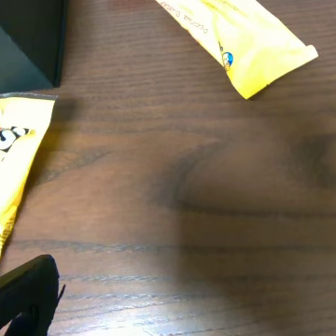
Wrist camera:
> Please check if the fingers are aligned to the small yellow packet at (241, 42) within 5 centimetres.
No.
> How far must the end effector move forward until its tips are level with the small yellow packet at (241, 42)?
5.6 inches.
